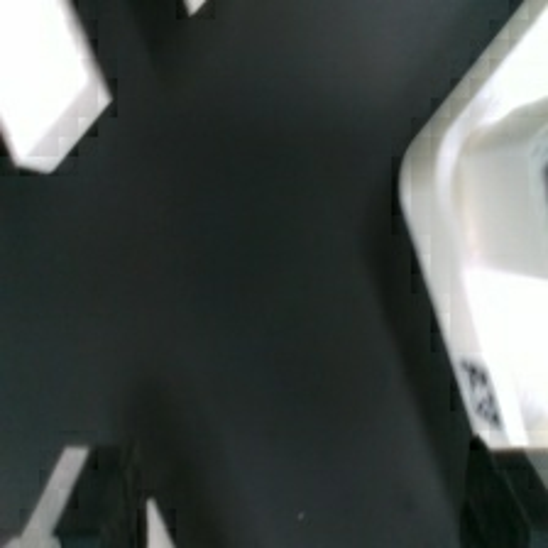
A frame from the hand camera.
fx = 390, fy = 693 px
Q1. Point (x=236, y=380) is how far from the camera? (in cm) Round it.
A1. The depth is 19 centimetres.

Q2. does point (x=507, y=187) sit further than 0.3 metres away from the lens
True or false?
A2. false

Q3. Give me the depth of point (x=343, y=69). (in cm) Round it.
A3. About 19 centimetres from the camera.

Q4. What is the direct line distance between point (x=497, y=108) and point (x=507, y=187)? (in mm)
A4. I'd say 33 millimetres.

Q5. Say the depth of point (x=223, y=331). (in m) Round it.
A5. Looks like 0.18 metres.

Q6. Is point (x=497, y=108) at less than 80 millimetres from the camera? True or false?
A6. false

